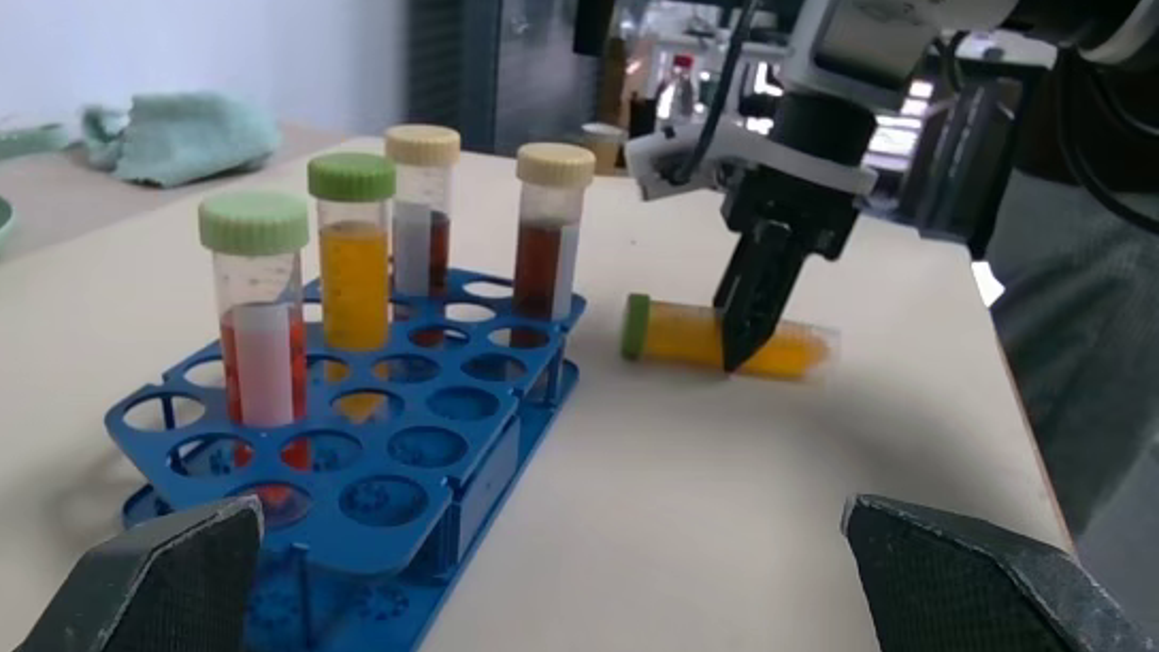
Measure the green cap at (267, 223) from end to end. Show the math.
True size ~ 3.3 cm
Opposite edges: (199, 223), (307, 223)
Size in the image = 307 - 199 = 108 px
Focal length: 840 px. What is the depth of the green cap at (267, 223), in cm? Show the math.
Depth = focal length * true size / size in the image = 840 * 3.3 / 108 = 25.7 cm
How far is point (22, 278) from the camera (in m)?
0.511
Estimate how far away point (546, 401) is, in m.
0.398
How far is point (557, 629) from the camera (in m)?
0.278
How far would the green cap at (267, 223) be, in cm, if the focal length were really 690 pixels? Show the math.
Depth = focal length * true size / size in the image = 690 * 3.3 / 108 = 21.1 cm
